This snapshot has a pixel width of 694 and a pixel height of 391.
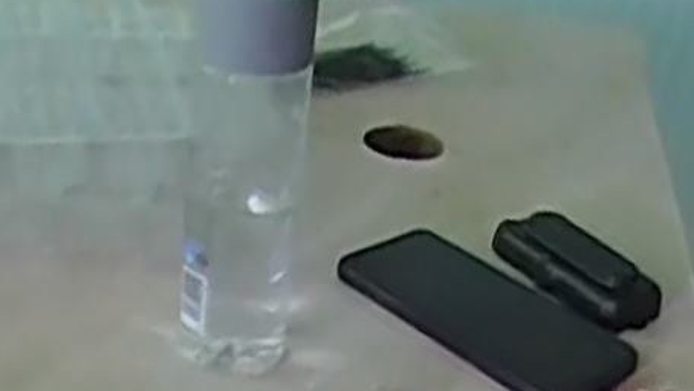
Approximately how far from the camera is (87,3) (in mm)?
890

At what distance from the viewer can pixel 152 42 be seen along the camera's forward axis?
79.0 centimetres

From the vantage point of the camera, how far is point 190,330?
2.006 ft

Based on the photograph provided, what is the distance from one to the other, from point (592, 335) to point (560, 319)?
0.021m

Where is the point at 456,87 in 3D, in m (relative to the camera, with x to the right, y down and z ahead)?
(0.090, -0.089, 1.002)

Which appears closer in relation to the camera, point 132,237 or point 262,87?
point 262,87

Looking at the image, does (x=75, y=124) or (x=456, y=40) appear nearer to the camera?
(x=75, y=124)

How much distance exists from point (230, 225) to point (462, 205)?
0.919ft

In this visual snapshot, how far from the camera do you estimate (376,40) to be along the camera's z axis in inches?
41.51

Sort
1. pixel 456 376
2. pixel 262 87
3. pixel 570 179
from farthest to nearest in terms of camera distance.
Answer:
pixel 570 179
pixel 456 376
pixel 262 87

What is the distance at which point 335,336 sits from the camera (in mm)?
652

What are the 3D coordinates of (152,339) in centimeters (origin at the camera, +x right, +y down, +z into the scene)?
(-10.2, 7.6, 62.7)

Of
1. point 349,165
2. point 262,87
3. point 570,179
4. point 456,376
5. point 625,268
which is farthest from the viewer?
point 570,179

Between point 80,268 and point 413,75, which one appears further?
point 413,75

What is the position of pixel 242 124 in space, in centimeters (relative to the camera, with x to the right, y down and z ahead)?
(-5.0, -3.4, 57.8)

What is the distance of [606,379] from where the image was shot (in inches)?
26.37

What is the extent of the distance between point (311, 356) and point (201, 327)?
6.8 cm

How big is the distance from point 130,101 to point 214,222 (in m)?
0.210

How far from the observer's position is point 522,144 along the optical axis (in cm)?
97.8

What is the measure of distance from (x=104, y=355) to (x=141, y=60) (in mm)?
262

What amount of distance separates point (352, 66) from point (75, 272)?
0.425 meters

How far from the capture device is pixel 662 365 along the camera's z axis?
0.684 metres

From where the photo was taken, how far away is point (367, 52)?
3.312 ft
